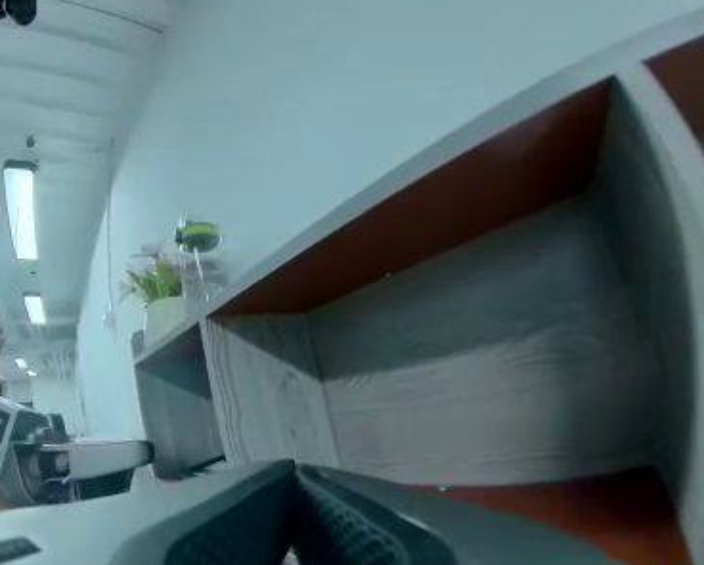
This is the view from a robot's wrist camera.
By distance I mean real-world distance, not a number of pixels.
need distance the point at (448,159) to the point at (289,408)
0.256 meters
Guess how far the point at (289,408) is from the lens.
0.269 meters
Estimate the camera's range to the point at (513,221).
0.210 meters
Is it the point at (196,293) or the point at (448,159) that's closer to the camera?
the point at (448,159)
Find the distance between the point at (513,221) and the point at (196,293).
0.368 meters
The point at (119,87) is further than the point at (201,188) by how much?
0.610 meters
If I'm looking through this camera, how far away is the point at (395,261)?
0.237 meters
